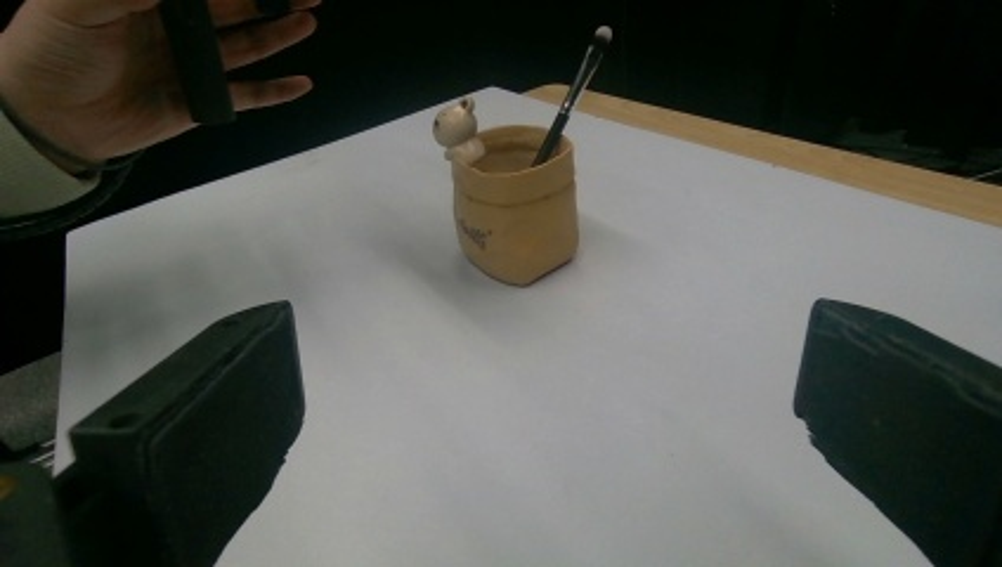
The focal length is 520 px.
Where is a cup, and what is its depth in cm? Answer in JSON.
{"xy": [513, 197], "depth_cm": 28.8}
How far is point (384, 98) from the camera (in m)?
0.719
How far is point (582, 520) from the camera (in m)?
0.201
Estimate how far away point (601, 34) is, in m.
0.290
